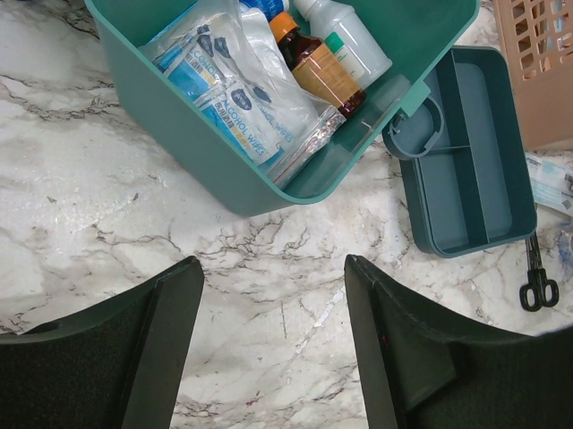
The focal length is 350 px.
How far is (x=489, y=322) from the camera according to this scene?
384 mm

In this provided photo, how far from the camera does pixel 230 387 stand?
11.00 inches

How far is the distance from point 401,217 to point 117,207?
0.848 ft

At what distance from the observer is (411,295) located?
3.81 inches

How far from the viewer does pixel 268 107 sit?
8.65 inches

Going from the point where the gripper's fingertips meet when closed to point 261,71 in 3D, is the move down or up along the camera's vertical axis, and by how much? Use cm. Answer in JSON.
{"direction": "up", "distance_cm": 11.1}

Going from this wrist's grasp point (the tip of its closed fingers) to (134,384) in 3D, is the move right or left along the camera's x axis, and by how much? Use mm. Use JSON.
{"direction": "left", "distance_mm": 30}

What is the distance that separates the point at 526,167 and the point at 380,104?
231 millimetres

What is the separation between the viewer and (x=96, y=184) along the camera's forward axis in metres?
0.26

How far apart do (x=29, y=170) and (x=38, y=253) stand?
0.06m

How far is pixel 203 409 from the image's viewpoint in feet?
0.89

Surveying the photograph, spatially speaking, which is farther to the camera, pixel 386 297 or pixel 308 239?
pixel 308 239

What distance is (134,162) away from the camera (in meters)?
0.27

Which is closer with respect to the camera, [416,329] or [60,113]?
[416,329]

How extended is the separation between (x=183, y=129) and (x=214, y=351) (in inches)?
6.92

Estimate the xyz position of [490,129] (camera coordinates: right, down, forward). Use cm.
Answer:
(23.5, -10.6, 40.8)

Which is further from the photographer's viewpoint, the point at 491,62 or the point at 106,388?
the point at 491,62

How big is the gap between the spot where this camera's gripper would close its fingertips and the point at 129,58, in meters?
0.12

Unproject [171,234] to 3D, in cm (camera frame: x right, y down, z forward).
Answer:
(-9.2, 1.2, 27.4)

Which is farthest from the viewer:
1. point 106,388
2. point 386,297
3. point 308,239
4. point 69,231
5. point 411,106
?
point 308,239

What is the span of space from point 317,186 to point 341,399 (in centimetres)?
20.8

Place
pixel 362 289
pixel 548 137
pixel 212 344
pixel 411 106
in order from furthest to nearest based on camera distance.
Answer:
1. pixel 548 137
2. pixel 212 344
3. pixel 411 106
4. pixel 362 289

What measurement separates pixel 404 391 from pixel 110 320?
2.67 inches

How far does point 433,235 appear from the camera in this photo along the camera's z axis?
1.194ft

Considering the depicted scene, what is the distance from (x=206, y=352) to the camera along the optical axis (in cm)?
27.5

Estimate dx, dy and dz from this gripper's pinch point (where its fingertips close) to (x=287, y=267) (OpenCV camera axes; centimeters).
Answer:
(0.5, 2.4, 15.7)

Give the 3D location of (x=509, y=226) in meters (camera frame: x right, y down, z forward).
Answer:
(0.256, 0.009, 0.405)
